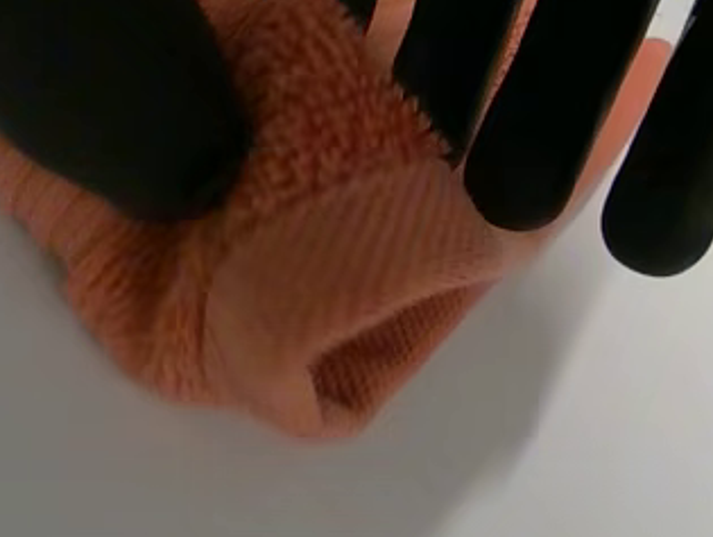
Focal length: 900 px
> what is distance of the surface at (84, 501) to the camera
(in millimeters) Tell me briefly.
About 112 millimeters.
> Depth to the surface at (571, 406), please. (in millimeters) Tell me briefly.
It's about 170 millimeters away.
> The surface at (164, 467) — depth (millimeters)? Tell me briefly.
I'd say 120 millimeters.
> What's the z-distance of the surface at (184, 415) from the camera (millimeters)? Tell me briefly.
About 126 millimeters from the camera.
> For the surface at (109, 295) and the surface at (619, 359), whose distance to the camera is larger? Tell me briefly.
My answer is the surface at (619, 359).
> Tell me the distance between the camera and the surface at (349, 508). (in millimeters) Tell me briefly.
Somewhere near 132 millimeters.
